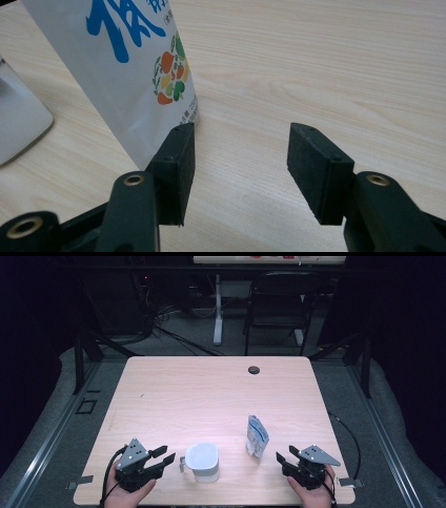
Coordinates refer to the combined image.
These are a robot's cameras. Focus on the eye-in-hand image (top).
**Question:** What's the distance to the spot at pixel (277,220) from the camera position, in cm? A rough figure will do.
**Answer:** 15 cm.

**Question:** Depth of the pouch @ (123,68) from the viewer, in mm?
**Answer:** 110 mm.

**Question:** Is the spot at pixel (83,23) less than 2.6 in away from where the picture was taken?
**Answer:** No.

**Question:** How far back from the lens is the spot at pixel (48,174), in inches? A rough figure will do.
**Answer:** 7 in.

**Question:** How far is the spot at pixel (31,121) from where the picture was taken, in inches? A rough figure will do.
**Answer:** 8 in.

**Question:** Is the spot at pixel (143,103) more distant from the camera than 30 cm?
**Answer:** No.

